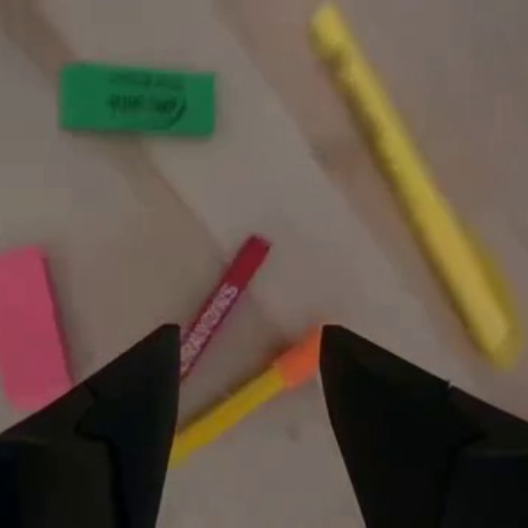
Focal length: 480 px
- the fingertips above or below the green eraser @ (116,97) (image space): below
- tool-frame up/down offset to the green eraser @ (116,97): up by 0.055 meters
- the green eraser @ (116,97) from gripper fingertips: 0.090 meters
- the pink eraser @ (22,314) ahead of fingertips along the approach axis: 0.031 meters
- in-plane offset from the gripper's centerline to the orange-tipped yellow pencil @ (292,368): right by 0.014 meters and down by 0.027 meters
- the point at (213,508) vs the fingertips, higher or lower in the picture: lower
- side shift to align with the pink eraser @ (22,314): left by 0.068 meters
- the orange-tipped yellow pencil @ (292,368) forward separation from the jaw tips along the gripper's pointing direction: 0.036 meters
